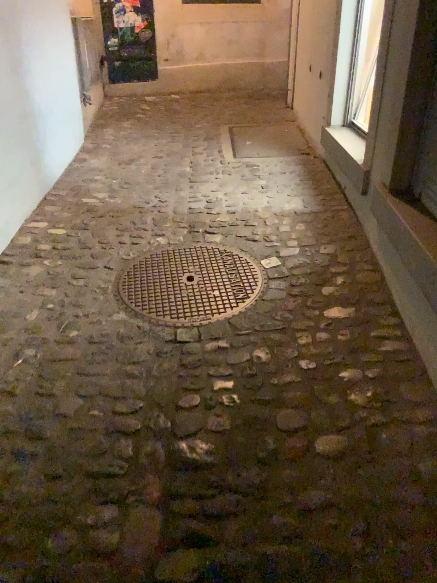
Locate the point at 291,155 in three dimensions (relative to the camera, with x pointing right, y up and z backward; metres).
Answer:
(0.58, 1.02, -3.76)

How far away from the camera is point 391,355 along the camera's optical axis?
174cm

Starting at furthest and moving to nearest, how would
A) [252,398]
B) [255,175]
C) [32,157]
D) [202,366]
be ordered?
[255,175], [32,157], [202,366], [252,398]

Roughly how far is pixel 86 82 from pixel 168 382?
12.1 feet

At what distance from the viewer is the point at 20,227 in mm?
2652

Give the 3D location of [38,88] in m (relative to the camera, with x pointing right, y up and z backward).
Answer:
(-1.09, 1.20, -2.93)

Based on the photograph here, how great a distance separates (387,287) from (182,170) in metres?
1.95

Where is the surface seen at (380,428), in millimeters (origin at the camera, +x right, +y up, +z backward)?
(498, -438, -1473)

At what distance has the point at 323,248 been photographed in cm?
246

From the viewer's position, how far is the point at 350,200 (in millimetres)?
2807

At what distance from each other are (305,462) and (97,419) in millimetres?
666

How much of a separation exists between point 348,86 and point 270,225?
4.03 ft

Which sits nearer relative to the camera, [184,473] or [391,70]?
[184,473]

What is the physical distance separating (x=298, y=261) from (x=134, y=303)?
2.71 ft

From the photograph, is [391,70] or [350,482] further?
[391,70]

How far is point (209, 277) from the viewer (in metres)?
2.30

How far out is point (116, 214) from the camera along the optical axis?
9.51 ft

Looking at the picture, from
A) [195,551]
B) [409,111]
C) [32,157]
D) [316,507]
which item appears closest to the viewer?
[195,551]

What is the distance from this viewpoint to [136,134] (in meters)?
4.33

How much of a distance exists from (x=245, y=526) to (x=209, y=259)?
1434 mm

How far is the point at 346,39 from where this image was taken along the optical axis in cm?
309

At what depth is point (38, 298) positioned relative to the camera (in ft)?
7.02

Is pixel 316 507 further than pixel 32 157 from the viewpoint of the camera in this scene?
No
